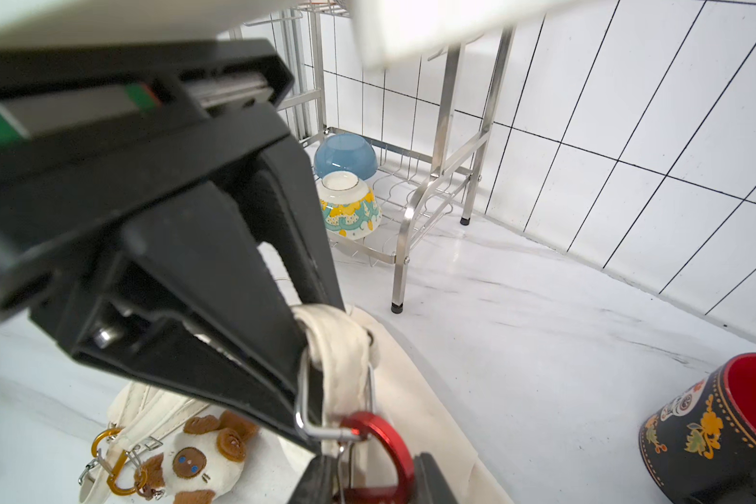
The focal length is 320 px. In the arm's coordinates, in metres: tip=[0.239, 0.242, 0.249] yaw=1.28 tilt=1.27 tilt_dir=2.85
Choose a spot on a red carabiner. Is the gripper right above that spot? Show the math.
Red carabiner: at (366, 499)
Where the gripper would land: (373, 470)
Error right in the image: about -0.002 m
Error up in the image: about -0.009 m
Image right, in the arm's axes = (cos(yaw), sin(yaw)) = (cos(1.28), sin(1.28)) = (0.287, 0.958)
Image up, in the arm's axes = (-sin(yaw), cos(yaw)) = (-0.958, 0.287)
Move = error right * image right + error up * image up = -0.002 * (0.287, 0.958) + (-0.009) * (-0.958, 0.287) = (0.008, -0.004) m
Goal = tip + move = (0.239, 0.242) + (0.008, -0.004) = (0.247, 0.238) m
Distance to move = sqrt(0.008^2 + (-0.004)^2) = 0.009 m
Lined up (within 0.02 m)? 0.009 < 0.02, so yes
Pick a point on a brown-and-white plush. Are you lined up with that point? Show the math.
Brown-and-white plush: at (207, 453)
Where the gripper would land: (373, 470)
Error right in the image: about -0.136 m
Error up in the image: about 0.070 m
Image right, in the arm's axes = (cos(yaw), sin(yaw)) = (cos(1.28), sin(1.28)) = (0.287, 0.958)
Image up, in the arm's axes = (-sin(yaw), cos(yaw)) = (-0.958, 0.287)
Move = error right * image right + error up * image up = -0.136 * (0.287, 0.958) + 0.070 * (-0.958, 0.287) = (-0.106, -0.110) m
Goal = tip + move = (0.239, 0.242) + (-0.106, -0.110) = (0.133, 0.132) m
Distance to move = sqrt((-0.106)^2 + (-0.110)^2) = 0.153 m
Lined up (within 0.02 m)? 0.153 >= 0.02, so no
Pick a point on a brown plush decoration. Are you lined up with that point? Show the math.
Brown plush decoration: at (190, 501)
Where the gripper would land: (373, 470)
Error right in the image: about -0.143 m
Error up in the image: about 0.041 m (measured in the arm's xy plane; from this camera angle, the point appears below the landing spot)
Image right, in the arm's axes = (cos(yaw), sin(yaw)) = (cos(1.28), sin(1.28)) = (0.287, 0.958)
Image up, in the arm's axes = (-sin(yaw), cos(yaw)) = (-0.958, 0.287)
Move = error right * image right + error up * image up = -0.143 * (0.287, 0.958) + 0.041 * (-0.958, 0.287) = (-0.080, -0.125) m
Goal = tip + move = (0.239, 0.242) + (-0.080, -0.125) = (0.159, 0.117) m
Distance to move = sqrt((-0.080)^2 + (-0.125)^2) = 0.148 m
Lined up (within 0.02 m)? 0.148 >= 0.02, so no
